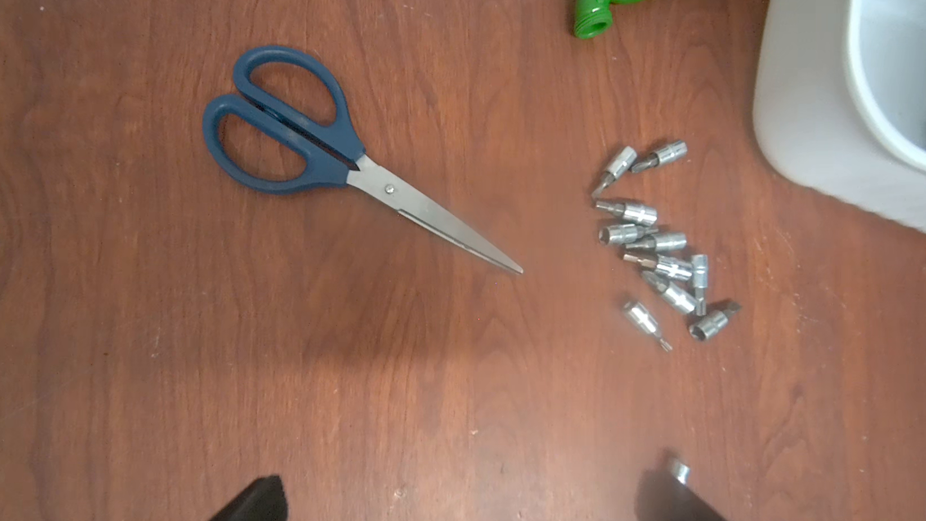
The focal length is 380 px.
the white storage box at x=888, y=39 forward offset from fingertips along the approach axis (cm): 23.0
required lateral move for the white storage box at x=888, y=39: right
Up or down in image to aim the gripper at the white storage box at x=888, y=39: up
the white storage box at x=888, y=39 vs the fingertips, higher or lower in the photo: higher
